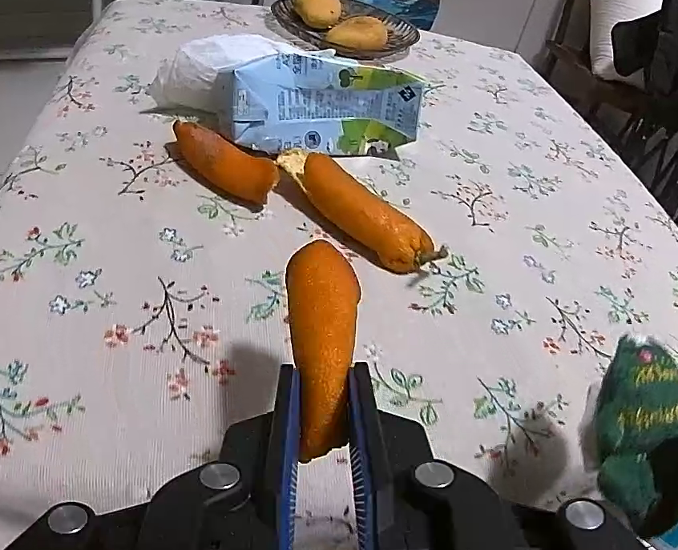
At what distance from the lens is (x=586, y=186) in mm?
364

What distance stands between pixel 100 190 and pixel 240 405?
0.461ft

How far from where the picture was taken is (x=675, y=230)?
0.346m

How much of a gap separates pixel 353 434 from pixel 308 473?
2.74 inches

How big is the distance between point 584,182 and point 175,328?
334 millimetres

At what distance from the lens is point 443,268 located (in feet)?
0.833

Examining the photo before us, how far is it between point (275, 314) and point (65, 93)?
0.752 feet

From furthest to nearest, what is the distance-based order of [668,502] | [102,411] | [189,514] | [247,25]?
[247,25] > [102,411] > [668,502] > [189,514]

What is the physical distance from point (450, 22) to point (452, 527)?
146.6 centimetres

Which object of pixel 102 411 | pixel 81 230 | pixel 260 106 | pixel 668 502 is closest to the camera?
pixel 668 502

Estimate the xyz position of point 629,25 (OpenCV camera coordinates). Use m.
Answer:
(0.710, -0.590, 0.928)

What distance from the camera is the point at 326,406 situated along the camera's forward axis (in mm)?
114

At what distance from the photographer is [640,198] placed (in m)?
0.372

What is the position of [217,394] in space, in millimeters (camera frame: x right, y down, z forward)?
(-44, 44, 173)

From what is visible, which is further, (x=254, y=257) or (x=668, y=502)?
(x=254, y=257)

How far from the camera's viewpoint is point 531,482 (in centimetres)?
17.5

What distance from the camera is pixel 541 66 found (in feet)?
4.552

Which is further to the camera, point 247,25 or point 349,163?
point 247,25

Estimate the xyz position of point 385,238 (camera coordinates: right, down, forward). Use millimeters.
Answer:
(23, -17, 239)

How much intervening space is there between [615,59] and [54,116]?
4.170ft

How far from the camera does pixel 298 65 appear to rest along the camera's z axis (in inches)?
10.54

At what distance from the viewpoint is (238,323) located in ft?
0.650

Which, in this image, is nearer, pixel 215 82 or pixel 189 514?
pixel 189 514
